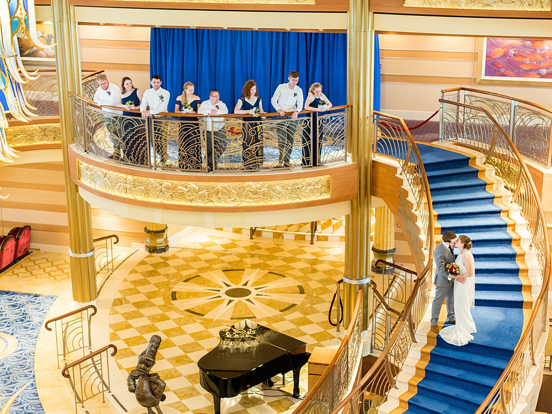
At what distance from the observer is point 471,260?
8111 mm

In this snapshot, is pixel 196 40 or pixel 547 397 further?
pixel 196 40

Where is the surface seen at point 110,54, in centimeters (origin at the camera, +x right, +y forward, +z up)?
(-372, 1563, 342)

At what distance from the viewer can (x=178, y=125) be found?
1008cm

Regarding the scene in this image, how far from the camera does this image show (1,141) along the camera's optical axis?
379cm

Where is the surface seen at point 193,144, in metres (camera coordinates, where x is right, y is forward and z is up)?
(-1.20, 10.14, 0.91)

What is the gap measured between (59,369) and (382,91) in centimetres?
839

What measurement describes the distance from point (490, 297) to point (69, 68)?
7.62 m

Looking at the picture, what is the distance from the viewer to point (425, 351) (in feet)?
27.3

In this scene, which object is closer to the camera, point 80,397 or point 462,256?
point 462,256

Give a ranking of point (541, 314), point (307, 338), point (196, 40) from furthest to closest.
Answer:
1. point (196, 40)
2. point (307, 338)
3. point (541, 314)

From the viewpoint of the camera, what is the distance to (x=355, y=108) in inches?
414

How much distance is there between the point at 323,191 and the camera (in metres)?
10.6

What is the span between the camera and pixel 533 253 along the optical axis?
9565 mm

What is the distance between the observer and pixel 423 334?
8630 mm

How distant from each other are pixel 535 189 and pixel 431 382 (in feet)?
11.2

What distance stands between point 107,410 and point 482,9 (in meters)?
7.79

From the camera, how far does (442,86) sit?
14280 millimetres

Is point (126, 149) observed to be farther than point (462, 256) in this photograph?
Yes

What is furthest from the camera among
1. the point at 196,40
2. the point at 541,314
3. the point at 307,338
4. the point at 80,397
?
the point at 196,40

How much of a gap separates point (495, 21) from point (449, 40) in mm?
4268

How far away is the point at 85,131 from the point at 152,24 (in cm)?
211

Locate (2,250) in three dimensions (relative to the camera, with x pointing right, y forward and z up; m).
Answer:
(-5.89, 15.01, -0.94)
